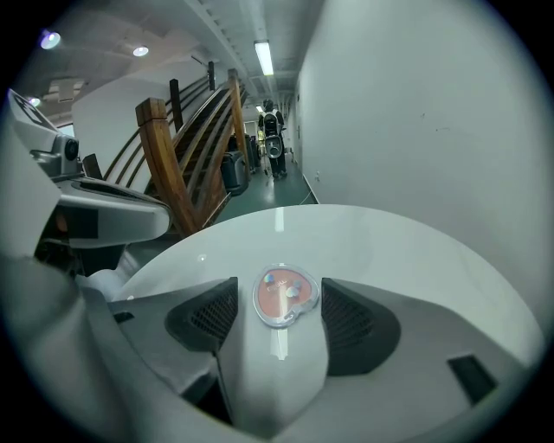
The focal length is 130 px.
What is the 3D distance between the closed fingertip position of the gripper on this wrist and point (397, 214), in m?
0.518

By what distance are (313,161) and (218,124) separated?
148.5 centimetres

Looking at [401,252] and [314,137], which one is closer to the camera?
[401,252]

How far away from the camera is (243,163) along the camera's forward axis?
2297mm

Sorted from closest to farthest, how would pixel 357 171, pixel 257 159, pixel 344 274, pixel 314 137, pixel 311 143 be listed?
pixel 344 274, pixel 357 171, pixel 314 137, pixel 311 143, pixel 257 159

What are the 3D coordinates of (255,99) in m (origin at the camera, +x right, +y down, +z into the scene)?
(-0.767, -3.540, 3.041)

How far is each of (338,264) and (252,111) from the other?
4719mm

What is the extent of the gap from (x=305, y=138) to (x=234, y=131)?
1.434 m

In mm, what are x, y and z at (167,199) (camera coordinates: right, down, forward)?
(-923, -160, 855)

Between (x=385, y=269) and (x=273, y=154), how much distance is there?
7.853 feet

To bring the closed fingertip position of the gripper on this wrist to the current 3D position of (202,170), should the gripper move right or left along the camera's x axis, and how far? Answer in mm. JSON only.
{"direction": "left", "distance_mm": 1000}

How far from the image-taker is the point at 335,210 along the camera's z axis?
200 mm

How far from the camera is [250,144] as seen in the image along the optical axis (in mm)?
2914

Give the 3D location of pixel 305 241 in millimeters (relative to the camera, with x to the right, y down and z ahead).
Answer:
(24, 23, 128)

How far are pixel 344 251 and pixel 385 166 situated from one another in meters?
0.518

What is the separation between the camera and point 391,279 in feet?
0.319

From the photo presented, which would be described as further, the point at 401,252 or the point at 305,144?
the point at 305,144

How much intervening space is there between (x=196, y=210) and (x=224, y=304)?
1.557m

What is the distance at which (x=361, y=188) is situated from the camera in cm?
63.7

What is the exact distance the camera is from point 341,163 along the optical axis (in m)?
0.863

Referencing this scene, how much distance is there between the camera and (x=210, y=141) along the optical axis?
1391 millimetres

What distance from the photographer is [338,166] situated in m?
0.915

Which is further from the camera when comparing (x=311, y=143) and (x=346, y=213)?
(x=311, y=143)

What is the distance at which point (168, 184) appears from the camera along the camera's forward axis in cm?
76.8

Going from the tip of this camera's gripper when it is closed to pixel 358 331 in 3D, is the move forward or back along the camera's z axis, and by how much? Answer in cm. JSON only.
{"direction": "back", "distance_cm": 6.0}

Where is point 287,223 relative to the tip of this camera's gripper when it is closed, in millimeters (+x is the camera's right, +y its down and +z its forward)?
(14, -48, 40)

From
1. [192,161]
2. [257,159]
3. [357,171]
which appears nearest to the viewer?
[357,171]
